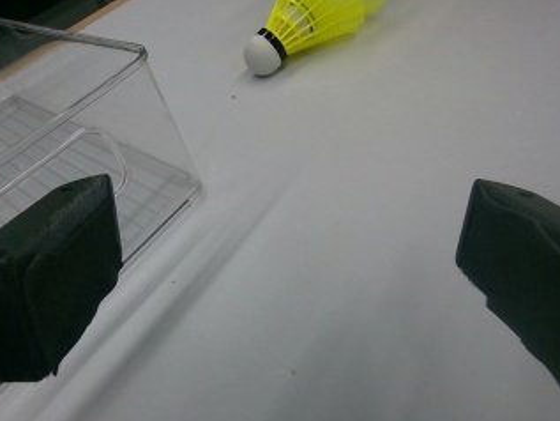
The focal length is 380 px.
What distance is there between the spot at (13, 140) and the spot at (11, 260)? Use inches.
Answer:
10.9in
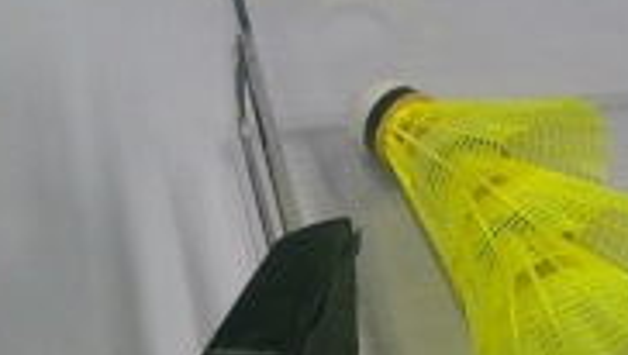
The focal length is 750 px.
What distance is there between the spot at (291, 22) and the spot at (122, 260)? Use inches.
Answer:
3.4in
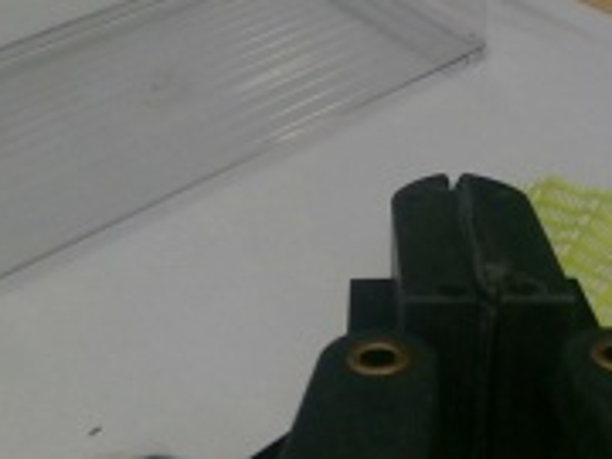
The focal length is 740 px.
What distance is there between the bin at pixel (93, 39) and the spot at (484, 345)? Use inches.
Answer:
7.1in
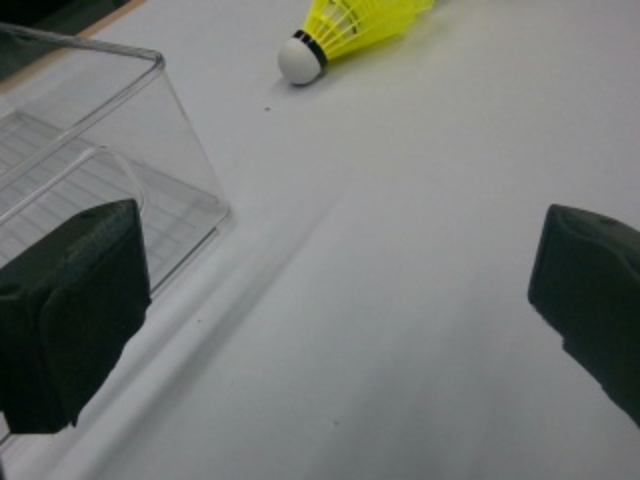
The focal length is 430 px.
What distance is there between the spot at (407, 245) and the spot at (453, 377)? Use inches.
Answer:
2.2in
